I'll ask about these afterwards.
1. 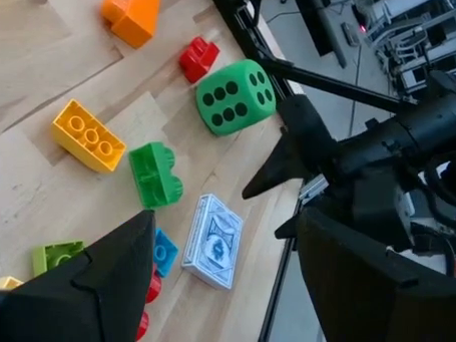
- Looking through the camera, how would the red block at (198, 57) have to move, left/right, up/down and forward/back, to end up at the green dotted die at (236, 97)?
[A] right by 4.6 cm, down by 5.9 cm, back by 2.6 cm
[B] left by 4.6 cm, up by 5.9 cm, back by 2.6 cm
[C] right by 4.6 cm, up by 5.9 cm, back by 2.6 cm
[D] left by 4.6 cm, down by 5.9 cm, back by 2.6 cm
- [A]
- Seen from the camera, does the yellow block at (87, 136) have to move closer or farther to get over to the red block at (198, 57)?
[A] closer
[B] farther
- [B]
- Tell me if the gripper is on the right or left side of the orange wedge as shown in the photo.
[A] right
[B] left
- [A]
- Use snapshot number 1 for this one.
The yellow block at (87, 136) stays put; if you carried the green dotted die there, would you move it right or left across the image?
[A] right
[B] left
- [B]
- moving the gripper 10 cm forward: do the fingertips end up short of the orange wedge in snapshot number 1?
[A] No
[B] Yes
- [B]
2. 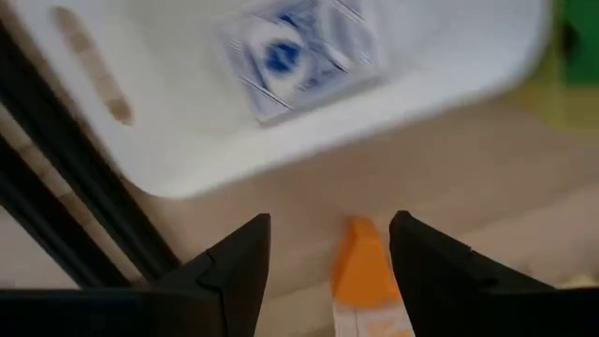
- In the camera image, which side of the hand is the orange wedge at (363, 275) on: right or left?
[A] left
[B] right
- [B]
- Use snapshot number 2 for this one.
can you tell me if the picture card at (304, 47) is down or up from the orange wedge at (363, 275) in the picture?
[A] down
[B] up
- [B]
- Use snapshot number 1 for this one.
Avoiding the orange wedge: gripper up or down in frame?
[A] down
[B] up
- [A]
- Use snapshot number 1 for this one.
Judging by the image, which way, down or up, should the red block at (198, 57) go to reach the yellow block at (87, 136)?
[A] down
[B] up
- [A]
